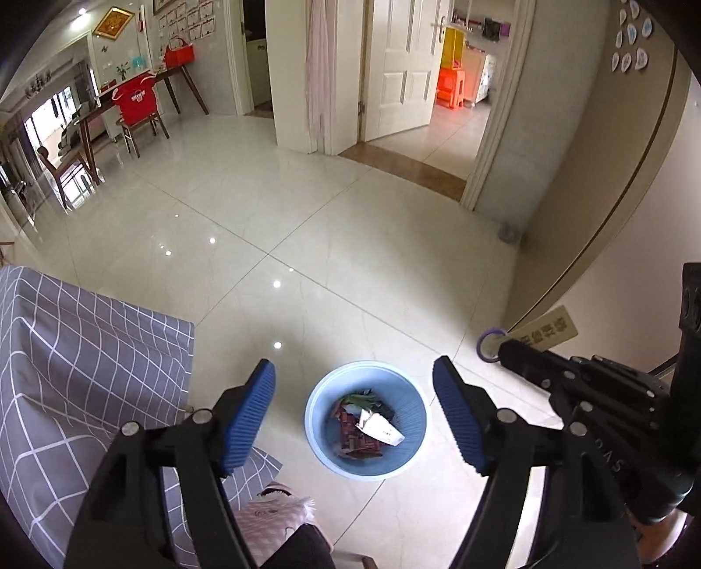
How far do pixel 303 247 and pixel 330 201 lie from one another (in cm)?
31.6

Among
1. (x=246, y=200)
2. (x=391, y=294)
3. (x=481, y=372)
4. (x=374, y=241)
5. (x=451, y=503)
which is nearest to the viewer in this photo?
(x=451, y=503)

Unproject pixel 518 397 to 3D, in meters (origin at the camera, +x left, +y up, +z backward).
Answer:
(-0.562, -0.353, -0.734)

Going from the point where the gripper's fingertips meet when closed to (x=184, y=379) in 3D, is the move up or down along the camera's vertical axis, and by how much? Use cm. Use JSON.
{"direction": "down", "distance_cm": 11.9}

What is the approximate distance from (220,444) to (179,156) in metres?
2.26

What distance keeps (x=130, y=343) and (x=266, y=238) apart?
0.85 metres

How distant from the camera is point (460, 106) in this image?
242.4 centimetres

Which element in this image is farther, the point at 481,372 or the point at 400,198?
the point at 400,198

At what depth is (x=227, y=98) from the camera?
1.88 metres

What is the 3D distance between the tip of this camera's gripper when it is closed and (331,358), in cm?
68.8

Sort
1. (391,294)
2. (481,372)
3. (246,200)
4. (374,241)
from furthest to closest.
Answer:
(246,200), (374,241), (391,294), (481,372)

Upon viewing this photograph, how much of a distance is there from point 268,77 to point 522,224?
2.57 m

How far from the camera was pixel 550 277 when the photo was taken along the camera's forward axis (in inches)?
23.25

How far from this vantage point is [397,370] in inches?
21.04

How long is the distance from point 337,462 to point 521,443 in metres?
0.59

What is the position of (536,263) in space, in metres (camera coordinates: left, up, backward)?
(-0.628, 0.099, -0.762)

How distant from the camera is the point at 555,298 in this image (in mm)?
505

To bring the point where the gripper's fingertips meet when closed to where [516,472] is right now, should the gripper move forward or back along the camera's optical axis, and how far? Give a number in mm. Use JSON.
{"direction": "back", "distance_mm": 80}

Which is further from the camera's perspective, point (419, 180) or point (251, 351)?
point (419, 180)

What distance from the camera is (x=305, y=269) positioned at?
97.7cm

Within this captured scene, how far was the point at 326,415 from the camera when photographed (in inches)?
25.08

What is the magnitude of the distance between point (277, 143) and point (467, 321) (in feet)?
5.19

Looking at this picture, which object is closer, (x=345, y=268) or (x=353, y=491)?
(x=353, y=491)

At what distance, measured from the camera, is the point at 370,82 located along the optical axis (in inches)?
48.38

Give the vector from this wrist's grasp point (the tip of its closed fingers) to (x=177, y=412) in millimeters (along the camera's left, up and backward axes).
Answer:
(298, -169, -226)

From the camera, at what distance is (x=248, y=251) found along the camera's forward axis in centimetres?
101.9

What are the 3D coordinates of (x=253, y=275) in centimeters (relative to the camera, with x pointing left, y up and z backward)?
(36.5, 6.5, -95.4)
